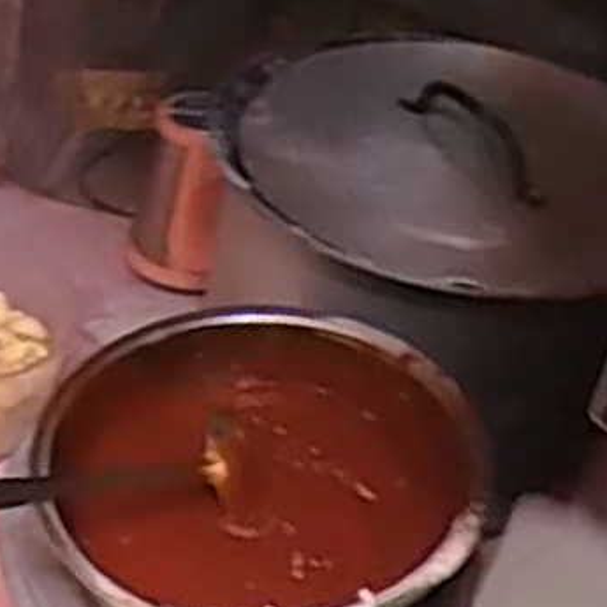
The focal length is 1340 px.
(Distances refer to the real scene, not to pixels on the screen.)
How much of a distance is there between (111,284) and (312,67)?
0.892 feet

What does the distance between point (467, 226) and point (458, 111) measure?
12.5cm

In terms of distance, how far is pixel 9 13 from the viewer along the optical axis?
1.181m

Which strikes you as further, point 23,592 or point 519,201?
point 519,201

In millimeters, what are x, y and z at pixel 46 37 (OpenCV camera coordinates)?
(-228, -236, 1161)

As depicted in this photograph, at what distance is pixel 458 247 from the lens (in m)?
0.895

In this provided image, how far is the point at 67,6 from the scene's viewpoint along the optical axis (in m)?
1.128

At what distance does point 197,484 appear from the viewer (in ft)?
2.517

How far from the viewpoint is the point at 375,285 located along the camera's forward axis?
0.864 meters

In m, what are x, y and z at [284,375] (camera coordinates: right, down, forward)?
(-0.012, 0.044, 0.837)

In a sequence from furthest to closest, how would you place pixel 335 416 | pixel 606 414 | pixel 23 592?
pixel 335 416 → pixel 23 592 → pixel 606 414

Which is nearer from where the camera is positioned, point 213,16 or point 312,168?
point 312,168

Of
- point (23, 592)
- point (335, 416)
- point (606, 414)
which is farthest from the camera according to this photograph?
point (335, 416)

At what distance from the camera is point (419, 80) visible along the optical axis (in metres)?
1.033

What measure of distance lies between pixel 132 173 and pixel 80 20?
0.570 ft

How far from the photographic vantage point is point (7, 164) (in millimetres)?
1281

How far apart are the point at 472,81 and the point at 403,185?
0.118 m

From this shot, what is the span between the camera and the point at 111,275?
1168 mm

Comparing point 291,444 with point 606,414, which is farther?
point 291,444

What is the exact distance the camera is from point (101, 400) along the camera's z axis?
2.717ft

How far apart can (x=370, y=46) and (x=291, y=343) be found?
0.323 m

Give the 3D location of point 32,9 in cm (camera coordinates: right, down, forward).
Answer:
(-24.0, -26.1, 115.9)

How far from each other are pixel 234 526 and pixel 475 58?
0.465 meters
